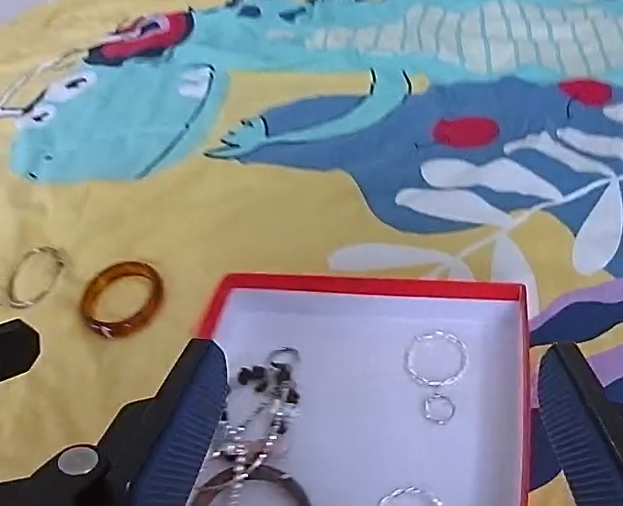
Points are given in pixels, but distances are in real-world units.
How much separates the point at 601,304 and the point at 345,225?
0.206 m

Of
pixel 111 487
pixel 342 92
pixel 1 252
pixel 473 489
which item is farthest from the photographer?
pixel 342 92

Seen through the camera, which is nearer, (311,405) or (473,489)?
(473,489)

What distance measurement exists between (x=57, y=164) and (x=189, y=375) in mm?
599

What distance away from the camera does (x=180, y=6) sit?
3.040 feet

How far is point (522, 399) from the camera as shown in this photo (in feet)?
0.984

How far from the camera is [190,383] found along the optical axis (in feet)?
0.356

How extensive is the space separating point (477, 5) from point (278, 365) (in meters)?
0.584

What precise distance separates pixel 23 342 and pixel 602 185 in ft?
1.382

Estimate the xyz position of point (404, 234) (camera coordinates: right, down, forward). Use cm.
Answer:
(7.2, -1.4, 43.3)

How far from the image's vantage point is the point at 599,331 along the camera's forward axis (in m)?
0.333

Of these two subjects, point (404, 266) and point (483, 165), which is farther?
point (483, 165)

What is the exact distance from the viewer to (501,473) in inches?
11.28

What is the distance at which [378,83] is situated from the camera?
23.56 inches

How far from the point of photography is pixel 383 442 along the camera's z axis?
323 millimetres

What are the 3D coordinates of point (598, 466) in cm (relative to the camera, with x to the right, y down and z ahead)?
(4.7, 3.8, 8.3)

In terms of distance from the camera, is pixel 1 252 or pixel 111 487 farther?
pixel 1 252

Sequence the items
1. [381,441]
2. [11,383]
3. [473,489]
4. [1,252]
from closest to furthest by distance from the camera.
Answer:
1. [473,489]
2. [381,441]
3. [11,383]
4. [1,252]

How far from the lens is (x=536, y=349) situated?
338 mm

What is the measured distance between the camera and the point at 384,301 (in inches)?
14.63

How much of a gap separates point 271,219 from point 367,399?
188mm

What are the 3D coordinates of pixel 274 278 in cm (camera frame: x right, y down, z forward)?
(-2.5, 1.8, 38.7)

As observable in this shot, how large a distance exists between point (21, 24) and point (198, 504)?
49.58 inches
